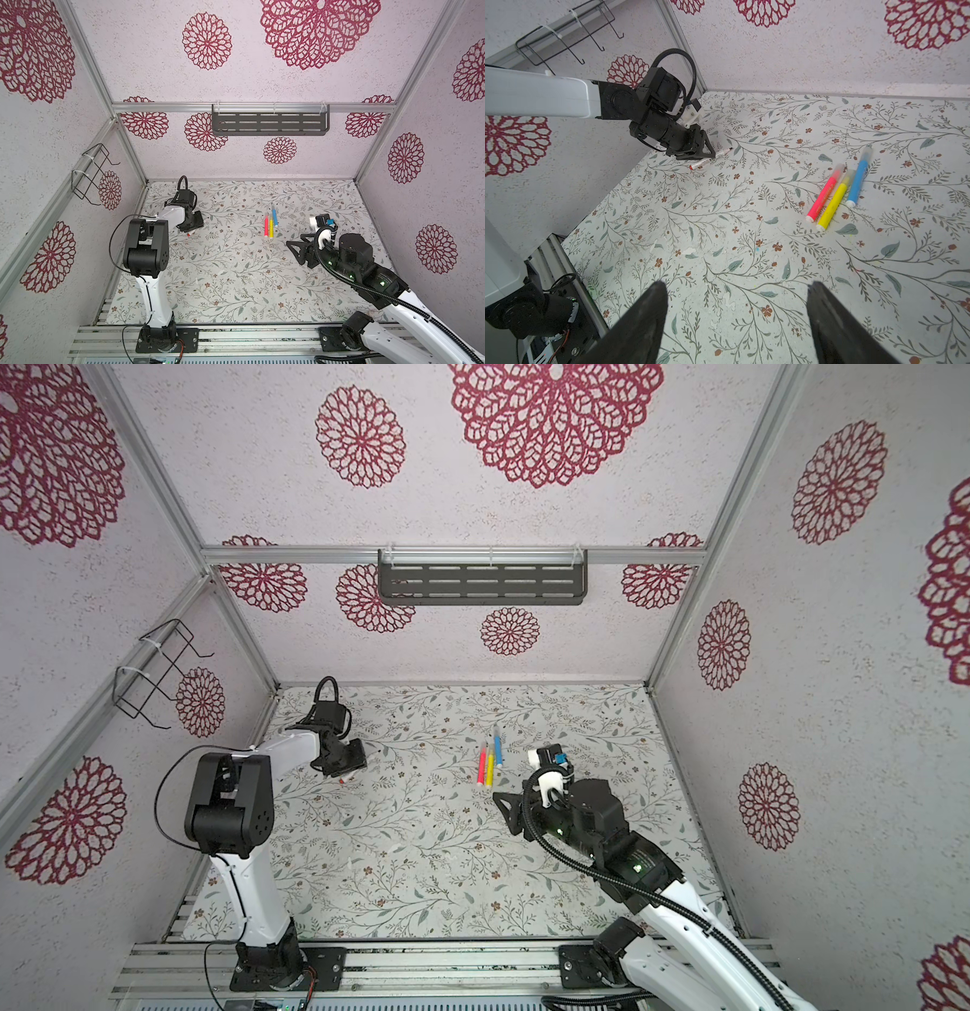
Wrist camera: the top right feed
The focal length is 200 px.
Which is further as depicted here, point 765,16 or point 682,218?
point 765,16

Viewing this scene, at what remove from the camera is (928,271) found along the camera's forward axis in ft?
0.873

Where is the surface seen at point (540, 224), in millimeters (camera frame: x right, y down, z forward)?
(-551, 118, 636)

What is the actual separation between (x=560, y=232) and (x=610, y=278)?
34.0 centimetres

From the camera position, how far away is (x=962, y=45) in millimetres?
367

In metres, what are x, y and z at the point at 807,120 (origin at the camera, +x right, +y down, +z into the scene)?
(0.214, -0.153, 0.523)

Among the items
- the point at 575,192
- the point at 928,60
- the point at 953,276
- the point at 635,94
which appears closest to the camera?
the point at 953,276

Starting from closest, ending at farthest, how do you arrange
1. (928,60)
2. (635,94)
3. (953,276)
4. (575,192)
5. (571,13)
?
1. (953,276)
2. (635,94)
3. (928,60)
4. (571,13)
5. (575,192)

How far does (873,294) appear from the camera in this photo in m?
0.276

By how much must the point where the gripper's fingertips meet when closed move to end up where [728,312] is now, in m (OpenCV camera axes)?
(-0.001, 0.151, 0.242)

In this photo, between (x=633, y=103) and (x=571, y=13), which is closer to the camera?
(x=633, y=103)

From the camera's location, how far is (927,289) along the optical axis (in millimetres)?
256

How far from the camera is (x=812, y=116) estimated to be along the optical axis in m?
0.526

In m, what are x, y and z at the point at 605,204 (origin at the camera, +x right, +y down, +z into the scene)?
(-0.370, 0.063, 0.645)

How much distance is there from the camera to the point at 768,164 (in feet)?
1.596

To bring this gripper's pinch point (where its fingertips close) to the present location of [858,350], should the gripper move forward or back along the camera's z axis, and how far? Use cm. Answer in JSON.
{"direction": "back", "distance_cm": 3.8}

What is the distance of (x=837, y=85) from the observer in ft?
1.838

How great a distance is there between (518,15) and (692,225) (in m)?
0.617

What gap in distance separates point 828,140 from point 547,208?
807 millimetres

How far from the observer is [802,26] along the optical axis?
51.1 cm

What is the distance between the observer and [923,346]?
23.2cm

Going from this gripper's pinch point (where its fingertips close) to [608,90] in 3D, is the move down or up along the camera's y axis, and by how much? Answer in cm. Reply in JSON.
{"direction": "up", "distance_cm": 19.0}

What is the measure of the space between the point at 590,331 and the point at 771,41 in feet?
2.558

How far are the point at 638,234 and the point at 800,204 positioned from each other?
394 mm

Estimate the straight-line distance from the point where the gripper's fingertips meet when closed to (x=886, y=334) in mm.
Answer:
283

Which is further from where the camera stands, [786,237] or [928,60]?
[928,60]

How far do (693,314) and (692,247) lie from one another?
116 millimetres
